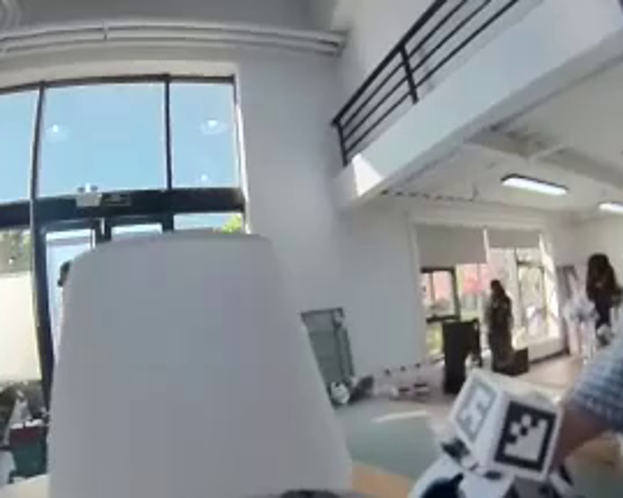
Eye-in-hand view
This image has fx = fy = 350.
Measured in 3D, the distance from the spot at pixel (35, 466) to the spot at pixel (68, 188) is 290.4 cm.
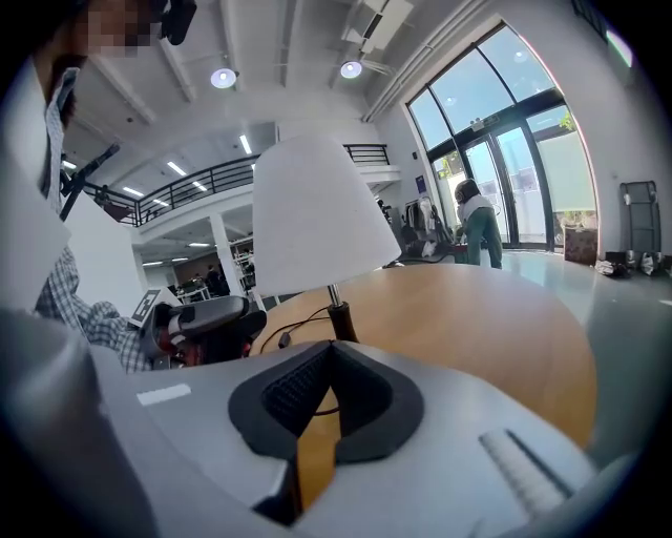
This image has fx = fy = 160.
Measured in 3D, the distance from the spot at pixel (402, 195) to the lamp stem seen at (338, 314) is 480.0 cm.
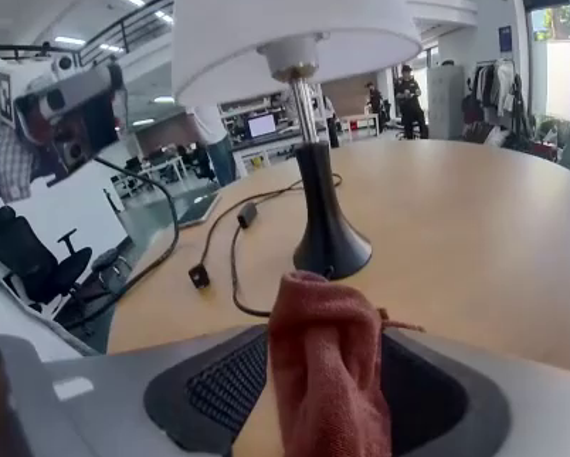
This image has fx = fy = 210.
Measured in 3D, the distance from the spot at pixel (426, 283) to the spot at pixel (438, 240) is 7.3 cm.
